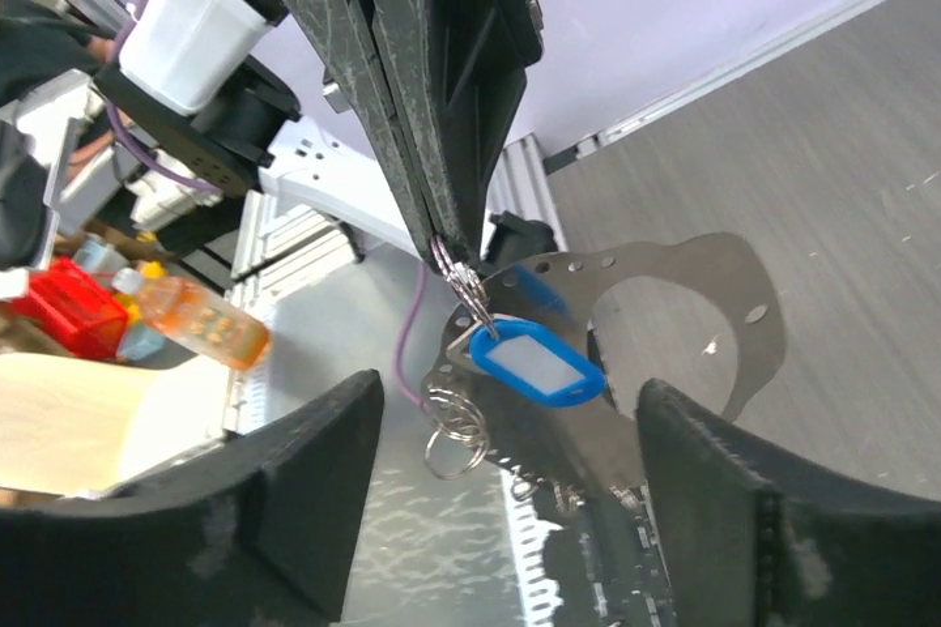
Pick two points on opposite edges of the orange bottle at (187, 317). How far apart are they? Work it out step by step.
Real size ~ 7.4 cm
Edges: (174, 339), (205, 289)
Size in pixels = sqrt((205 - 174)**2 + (339 - 289)**2) = 59 px
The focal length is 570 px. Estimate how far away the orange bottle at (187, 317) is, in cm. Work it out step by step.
Distance from the camera = focal length * real size / size in pixels = 570 * 7.4 / 59 = 71.5 cm
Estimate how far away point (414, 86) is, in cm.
13.4
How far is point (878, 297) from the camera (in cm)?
46.9
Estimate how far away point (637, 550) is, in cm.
46.2
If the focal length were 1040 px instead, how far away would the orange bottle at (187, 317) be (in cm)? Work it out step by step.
Distance from the camera = focal length * real size / size in pixels = 1040 * 7.4 / 59 = 130.4 cm
